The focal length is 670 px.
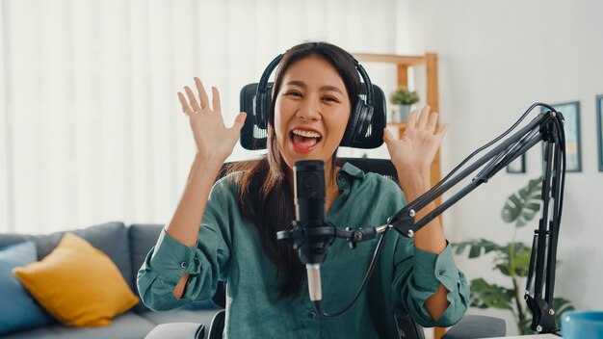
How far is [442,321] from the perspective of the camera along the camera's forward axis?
133 cm

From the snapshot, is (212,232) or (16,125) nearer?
(212,232)

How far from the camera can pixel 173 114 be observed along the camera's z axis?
4.04 m

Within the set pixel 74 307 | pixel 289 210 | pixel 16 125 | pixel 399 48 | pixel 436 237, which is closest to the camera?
pixel 436 237

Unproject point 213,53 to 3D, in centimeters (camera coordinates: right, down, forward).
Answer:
(-55, -72, 417)

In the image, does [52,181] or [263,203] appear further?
[52,181]

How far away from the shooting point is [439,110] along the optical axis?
4566mm

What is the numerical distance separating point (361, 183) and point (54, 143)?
8.91 feet

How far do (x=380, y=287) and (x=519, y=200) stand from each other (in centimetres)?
237

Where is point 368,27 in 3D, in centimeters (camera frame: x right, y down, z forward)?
(46, -97, 457)

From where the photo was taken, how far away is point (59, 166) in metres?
3.81

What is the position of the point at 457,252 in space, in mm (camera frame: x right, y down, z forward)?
(871, 467, 3748)

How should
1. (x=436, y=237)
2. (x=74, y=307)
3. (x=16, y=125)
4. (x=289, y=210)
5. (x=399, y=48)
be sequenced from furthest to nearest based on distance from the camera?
1. (x=399, y=48)
2. (x=16, y=125)
3. (x=74, y=307)
4. (x=289, y=210)
5. (x=436, y=237)

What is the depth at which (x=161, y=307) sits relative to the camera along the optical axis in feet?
4.44

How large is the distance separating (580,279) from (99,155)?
2.73 meters

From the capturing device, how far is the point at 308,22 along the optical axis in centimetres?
442

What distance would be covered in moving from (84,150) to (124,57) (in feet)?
1.97

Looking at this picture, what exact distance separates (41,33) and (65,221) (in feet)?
3.52

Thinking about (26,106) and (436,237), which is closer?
(436,237)

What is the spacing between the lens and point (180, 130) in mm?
4062

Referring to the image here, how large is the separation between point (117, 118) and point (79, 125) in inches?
8.7

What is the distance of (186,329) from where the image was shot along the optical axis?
1.58 m

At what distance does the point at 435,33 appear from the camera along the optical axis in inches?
181
